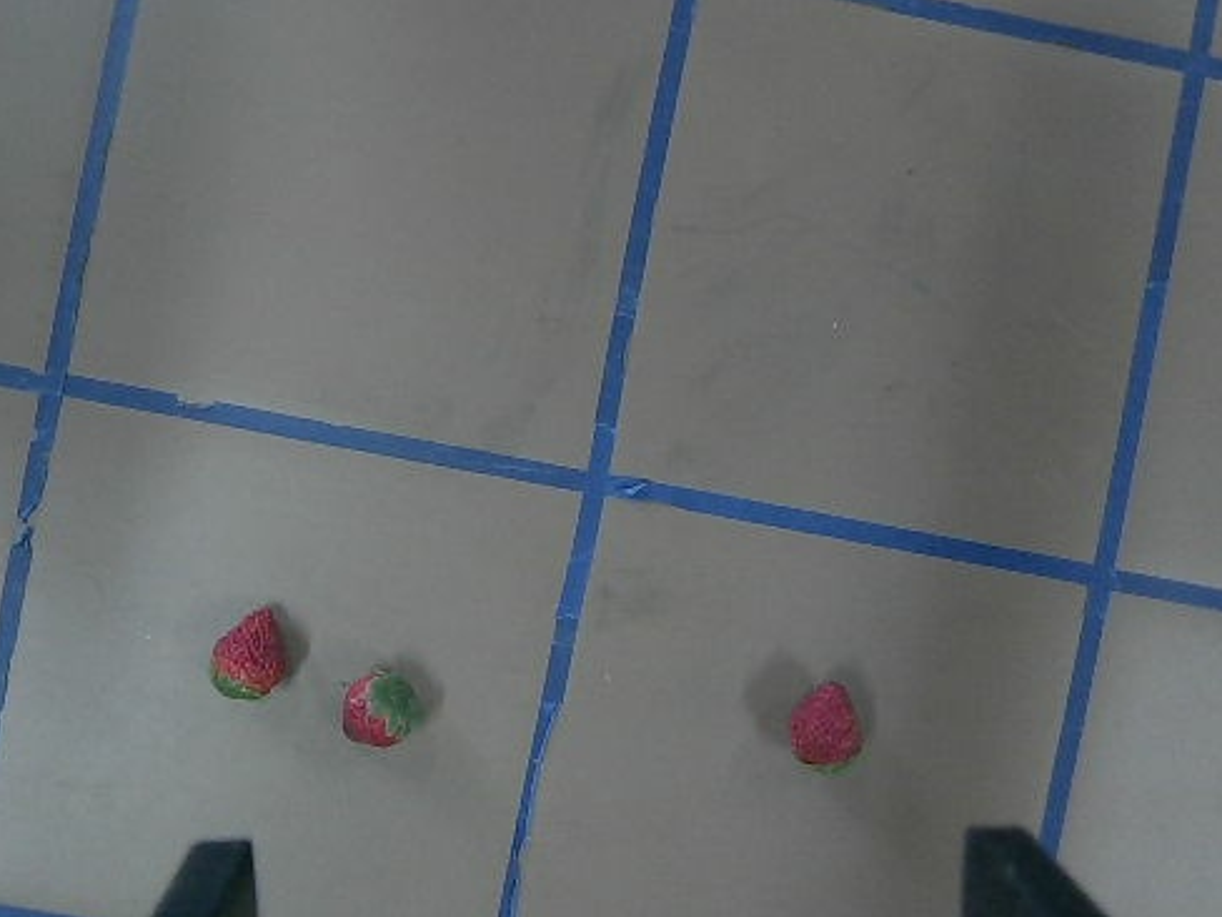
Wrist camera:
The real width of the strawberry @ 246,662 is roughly 0.032 metres.
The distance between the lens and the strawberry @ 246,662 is 0.500 metres.
